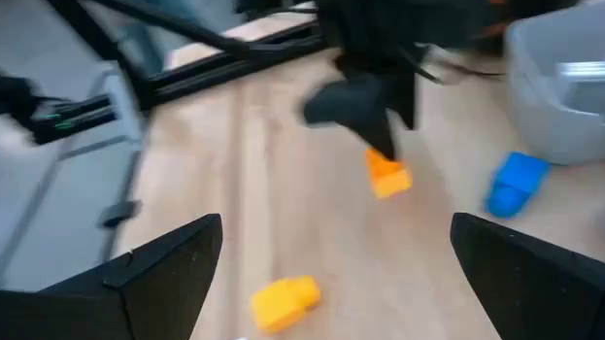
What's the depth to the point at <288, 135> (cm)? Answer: 44.1
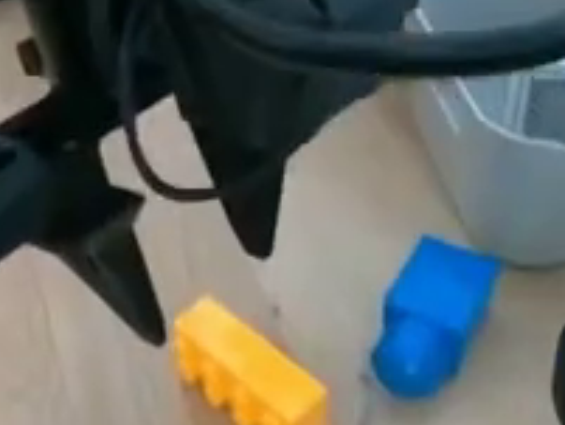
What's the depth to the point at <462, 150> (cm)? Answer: 38.7
